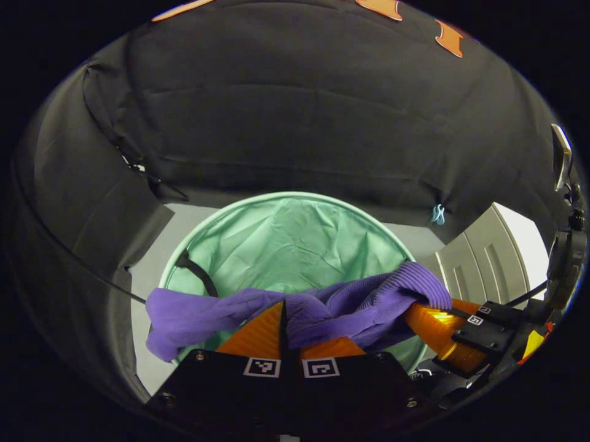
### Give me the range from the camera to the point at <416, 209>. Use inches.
34

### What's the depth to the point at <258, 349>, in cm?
8

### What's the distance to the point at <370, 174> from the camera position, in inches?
27

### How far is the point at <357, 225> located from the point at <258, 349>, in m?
0.30

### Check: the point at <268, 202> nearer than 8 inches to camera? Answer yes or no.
no

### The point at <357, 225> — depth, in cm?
34

